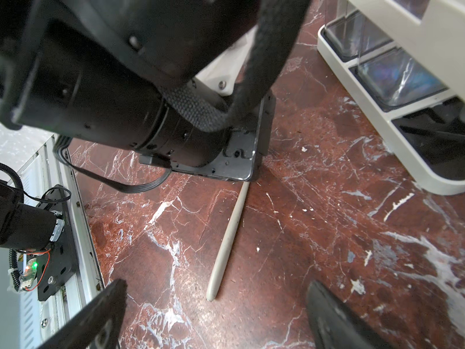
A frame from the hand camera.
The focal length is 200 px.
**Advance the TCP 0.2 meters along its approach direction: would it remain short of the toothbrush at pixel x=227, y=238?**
No.

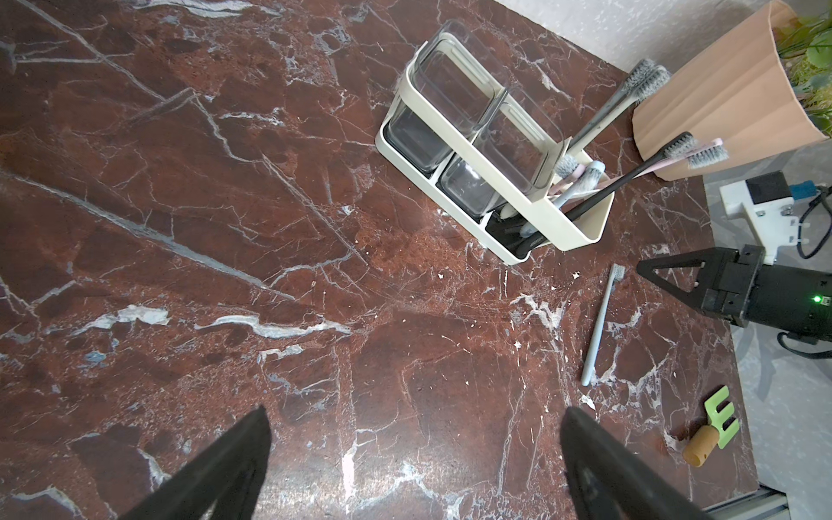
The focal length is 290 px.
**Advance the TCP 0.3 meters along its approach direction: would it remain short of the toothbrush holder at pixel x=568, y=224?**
No.

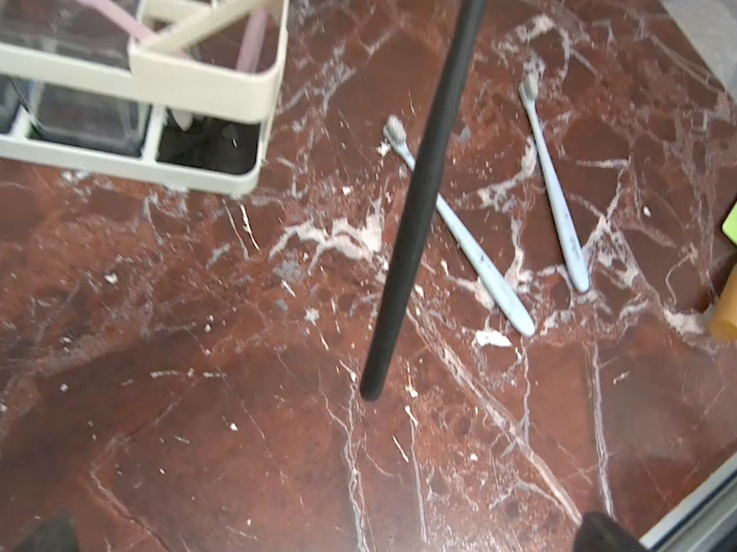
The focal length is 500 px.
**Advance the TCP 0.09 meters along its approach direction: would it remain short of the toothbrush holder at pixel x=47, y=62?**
Yes.

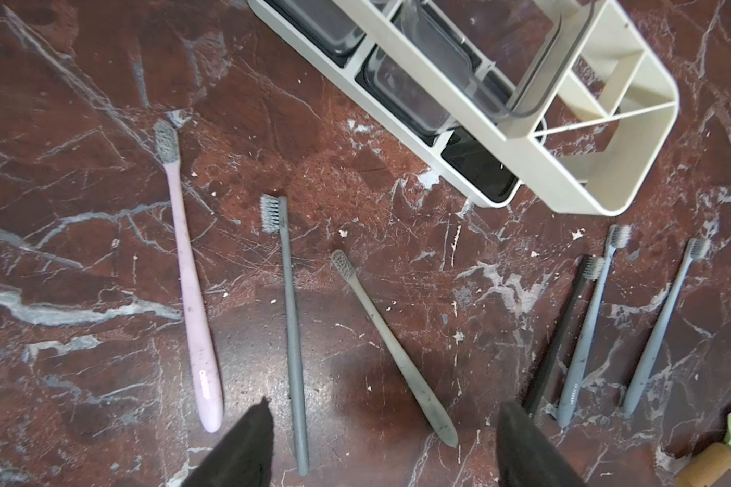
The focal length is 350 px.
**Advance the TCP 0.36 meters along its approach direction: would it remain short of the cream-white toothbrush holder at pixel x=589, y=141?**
No.

